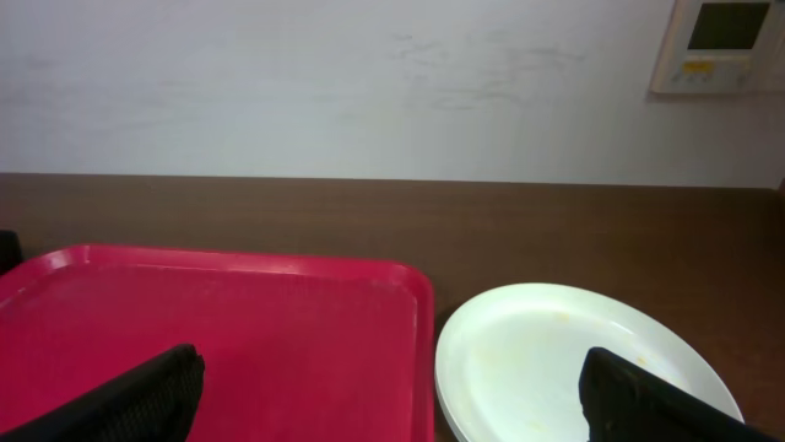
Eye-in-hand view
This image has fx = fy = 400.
The left/right displacement of the white plate near (519, 337) relative to the tool tip is 4.2 in to the right.
For the fingertips to be even with the white plate near (519, 337), the arm must advance 7.4 in.
